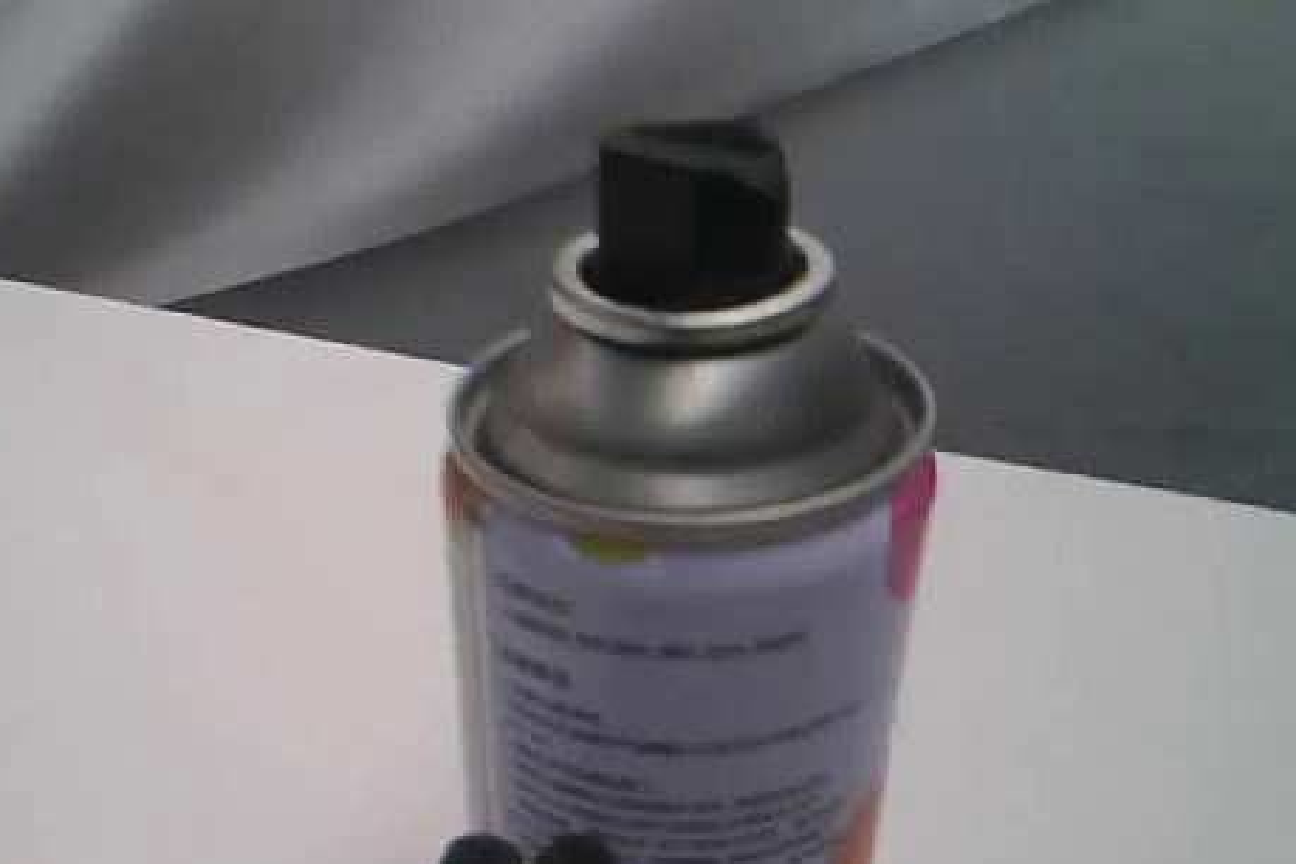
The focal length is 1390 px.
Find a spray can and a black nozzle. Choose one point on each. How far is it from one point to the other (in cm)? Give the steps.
Spray can: pixel (693, 464), depth ≈ 14.6 cm
Black nozzle: pixel (693, 196), depth ≈ 14.3 cm
Offset in the image plane ≈ 2.7 cm
Depth offset = 14.6 - 14.3 = 0.3 cm
Distance = √(offset in the image plane² + depth offset²) = √(2.7² + 0.3²) = 2.7 cm
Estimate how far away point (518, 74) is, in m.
0.64
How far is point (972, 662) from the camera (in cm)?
32.6
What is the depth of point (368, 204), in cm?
71.1
